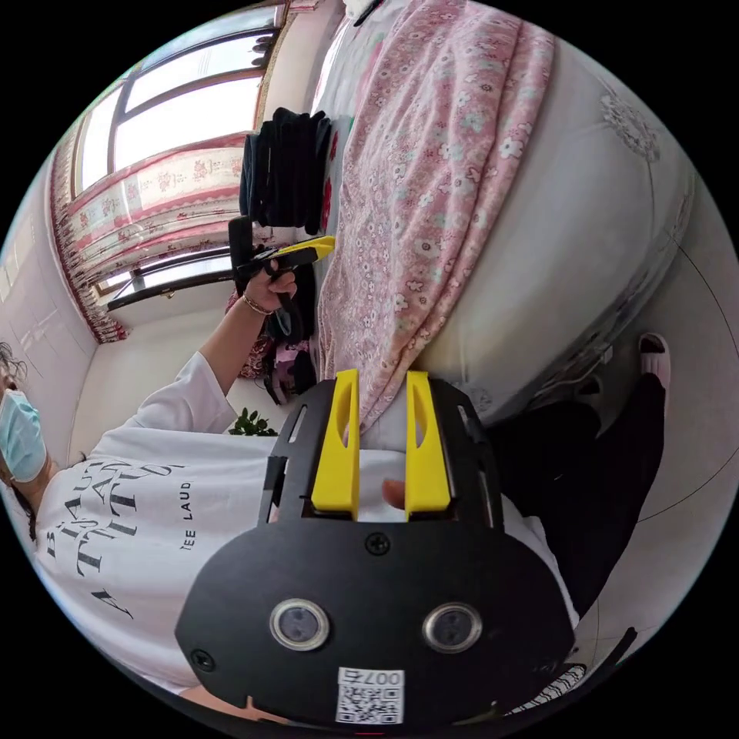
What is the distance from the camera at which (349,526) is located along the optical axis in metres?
0.05

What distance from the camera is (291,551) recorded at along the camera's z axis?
0.04 metres

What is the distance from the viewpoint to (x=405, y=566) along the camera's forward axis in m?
0.04

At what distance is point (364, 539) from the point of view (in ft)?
0.15

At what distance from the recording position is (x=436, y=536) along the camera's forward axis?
4.4cm

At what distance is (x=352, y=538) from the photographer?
45 millimetres

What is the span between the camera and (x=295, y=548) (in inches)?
1.66

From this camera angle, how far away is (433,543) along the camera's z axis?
0.04 meters
